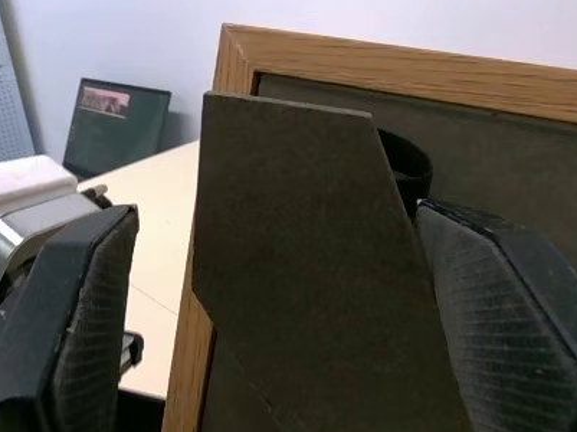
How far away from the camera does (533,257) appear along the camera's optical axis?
78mm

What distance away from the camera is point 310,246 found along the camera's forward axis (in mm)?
109

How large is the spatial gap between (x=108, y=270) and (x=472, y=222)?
5.5cm

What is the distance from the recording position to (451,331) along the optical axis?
93 millimetres

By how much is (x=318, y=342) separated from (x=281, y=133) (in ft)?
0.144

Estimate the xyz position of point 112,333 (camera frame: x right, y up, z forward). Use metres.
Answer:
(-0.026, -0.017, 0.082)

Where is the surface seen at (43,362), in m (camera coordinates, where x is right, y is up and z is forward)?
(-0.027, -0.016, 0.060)

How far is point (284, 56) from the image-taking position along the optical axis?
140 mm

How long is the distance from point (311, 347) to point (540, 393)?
0.055 meters

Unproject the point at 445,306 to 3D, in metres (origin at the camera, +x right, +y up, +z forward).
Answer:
(0.025, -0.014, 0.096)

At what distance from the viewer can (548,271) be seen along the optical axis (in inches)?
2.98

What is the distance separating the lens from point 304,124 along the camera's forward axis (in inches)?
3.96

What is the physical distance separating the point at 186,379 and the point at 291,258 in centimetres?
7.7

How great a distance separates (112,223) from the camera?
0.285 ft

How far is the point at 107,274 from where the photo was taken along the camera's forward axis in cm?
8.0

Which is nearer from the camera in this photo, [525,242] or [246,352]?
[525,242]

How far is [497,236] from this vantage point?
0.082 metres

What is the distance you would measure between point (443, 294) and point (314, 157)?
31 millimetres
